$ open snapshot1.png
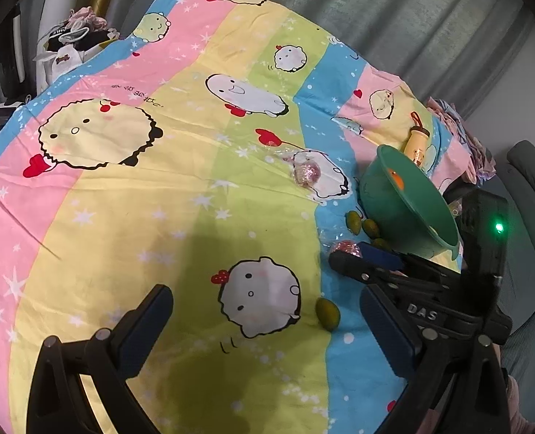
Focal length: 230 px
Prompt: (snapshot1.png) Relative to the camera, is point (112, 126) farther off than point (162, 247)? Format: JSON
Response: {"result": true}

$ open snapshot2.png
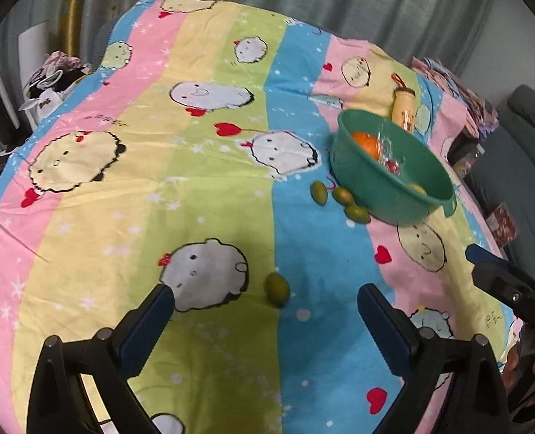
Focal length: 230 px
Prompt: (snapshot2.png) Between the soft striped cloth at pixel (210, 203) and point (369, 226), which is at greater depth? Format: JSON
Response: {"result": "point (369, 226)"}

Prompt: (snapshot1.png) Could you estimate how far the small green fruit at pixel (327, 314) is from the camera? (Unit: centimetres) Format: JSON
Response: {"result_cm": 16.7}

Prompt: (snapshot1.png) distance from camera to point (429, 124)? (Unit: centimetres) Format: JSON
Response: {"result_cm": 56.1}

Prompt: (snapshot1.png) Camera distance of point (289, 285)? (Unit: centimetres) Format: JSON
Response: {"result_cm": 18.2}

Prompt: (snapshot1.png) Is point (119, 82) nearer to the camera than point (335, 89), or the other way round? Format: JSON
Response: {"result": "point (119, 82)"}

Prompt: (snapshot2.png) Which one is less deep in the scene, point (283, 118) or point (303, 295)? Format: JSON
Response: {"result": "point (303, 295)"}

